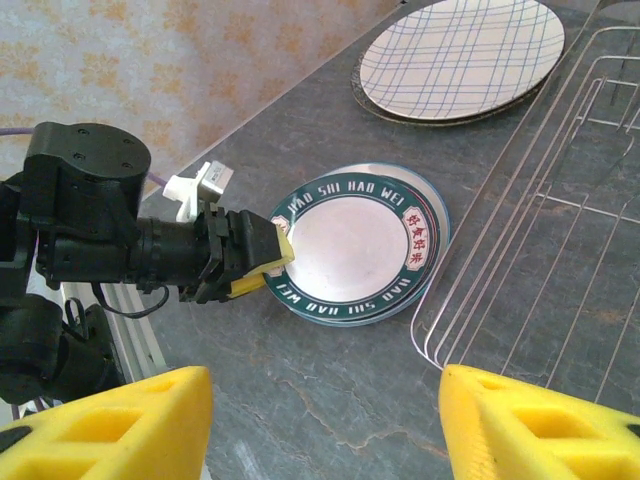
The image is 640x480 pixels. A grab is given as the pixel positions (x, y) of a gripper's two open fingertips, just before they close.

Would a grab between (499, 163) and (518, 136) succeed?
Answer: No

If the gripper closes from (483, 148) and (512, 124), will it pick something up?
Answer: No

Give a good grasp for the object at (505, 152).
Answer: [[494, 150], [518, 158]]

